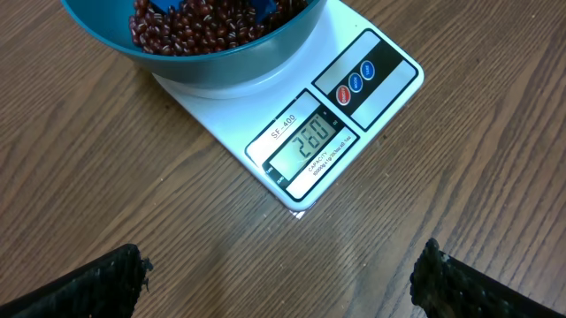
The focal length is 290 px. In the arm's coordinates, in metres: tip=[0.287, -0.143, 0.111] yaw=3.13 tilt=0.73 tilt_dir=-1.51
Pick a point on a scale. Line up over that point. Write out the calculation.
Scale: pixel (231, 116)
Where the gripper would land: (292, 249)
Offset right in the picture: about -0.046 m
Offset up in the picture: about 0.095 m
Picture right, in the arm's axes = (cos(yaw), sin(yaw)) = (cos(3.13), sin(3.13)) = (-1.000, 0.012)
Picture up, in the arm's axes = (-sin(yaw), cos(yaw)) = (-0.012, -1.000)
Move = offset right * picture right + offset up * picture up = -0.046 * (-1.000, 0.012) + 0.095 * (-0.012, -1.000) = (0.045, -0.096) m
Goal = tip + move = (0.287, -0.143) + (0.045, -0.096) = (0.332, -0.239) m
Length of the move = sqrt(0.045^2 + (-0.096)^2) = 0.106 m
Already lined up (within 0.02 m)? 0.106 >= 0.02, so no
